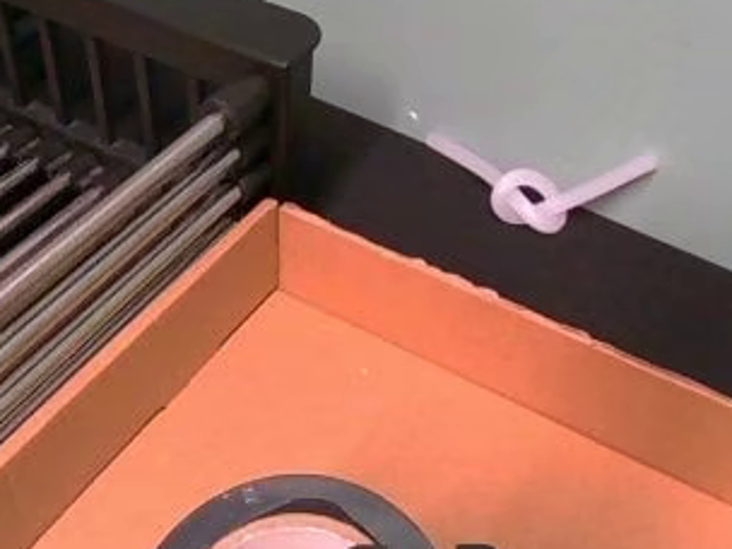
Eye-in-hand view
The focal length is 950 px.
- Report the point-to-point distance between the point at <150, 482> and the point at <687, 290>. In centimetres, please. Just the number.
= 21
- Looking at this photo, what's the depth of the point at <687, 290>, in centimetres? Just the number.
= 36
- Checking: how far is the point at <254, 263> from my camera right now, in centimetres? Just the number.
= 32
- What's nearer the camera in this picture, the point at <104, 266> or the point at <343, 136>?
= point at <104, 266>
- Measure how far the point at <343, 136> and the point at <254, 263> are from each other. In centimetres, please. Just the number.
= 11
- Depth of the point at <636, 521> from the viewer, in centimetres? Just the number.
= 29
- What's the depth to the point at <150, 482>, in centimetres? Just the number.
= 29
- depth from camera for the point at <564, 381>
In centimetres, please. Just the number.
= 30
